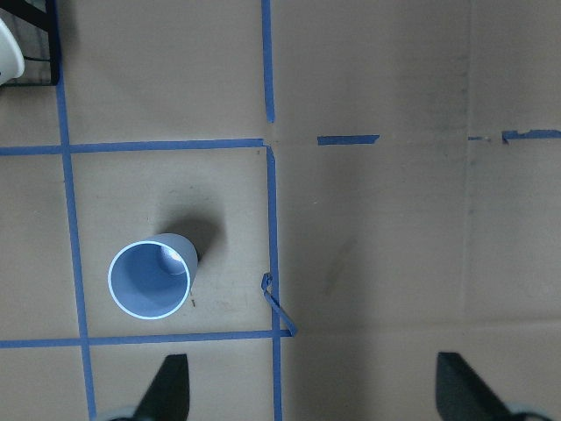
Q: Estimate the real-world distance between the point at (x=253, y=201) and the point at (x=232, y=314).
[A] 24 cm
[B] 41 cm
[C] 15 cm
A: [C] 15 cm
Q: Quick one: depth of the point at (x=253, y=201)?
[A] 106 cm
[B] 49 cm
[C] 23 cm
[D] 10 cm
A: [B] 49 cm
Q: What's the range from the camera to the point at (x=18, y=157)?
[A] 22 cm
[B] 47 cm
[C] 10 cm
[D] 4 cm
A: [B] 47 cm
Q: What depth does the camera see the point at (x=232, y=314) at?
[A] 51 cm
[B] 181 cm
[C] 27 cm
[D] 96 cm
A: [A] 51 cm
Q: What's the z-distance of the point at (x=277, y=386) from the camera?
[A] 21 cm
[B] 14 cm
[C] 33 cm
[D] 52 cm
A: [D] 52 cm
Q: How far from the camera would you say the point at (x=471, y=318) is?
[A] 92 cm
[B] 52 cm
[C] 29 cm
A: [B] 52 cm
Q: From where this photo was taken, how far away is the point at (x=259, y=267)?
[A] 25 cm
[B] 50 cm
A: [B] 50 cm
